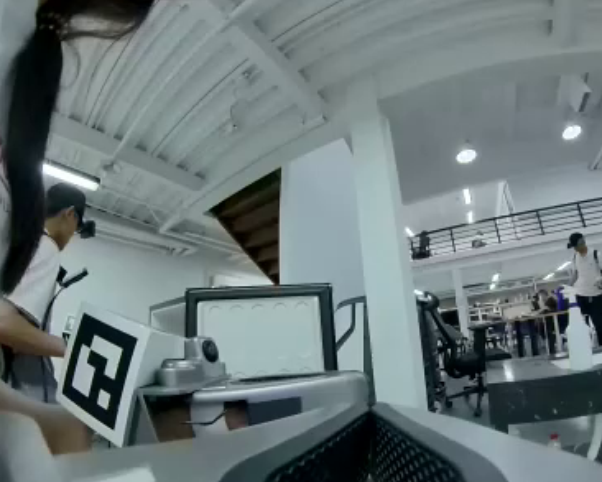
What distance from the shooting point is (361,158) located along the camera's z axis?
1.497 m

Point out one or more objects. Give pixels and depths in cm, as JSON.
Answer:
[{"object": "spray bottle", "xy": [579, 341], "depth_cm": 39.6}]

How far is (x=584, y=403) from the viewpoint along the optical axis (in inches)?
11.96

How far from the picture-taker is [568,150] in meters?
4.243

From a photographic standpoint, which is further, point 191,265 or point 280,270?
point 191,265

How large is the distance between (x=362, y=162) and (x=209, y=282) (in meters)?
3.682

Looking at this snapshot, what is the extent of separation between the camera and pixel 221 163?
8.605ft

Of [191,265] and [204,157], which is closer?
[204,157]

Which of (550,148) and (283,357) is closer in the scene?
(283,357)

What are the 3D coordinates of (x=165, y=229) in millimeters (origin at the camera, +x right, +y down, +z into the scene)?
(-1808, -192, 3365)

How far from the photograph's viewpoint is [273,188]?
2.707 meters

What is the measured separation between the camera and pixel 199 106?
6.649 ft

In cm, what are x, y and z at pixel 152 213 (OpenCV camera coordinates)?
(-200.1, -41.7, 336.5)

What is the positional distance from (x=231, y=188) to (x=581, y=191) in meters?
8.117

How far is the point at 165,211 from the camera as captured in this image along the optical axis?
3345 millimetres

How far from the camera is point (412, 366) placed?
0.947 meters

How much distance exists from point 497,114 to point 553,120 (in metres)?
1.540

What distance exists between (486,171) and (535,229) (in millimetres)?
2291
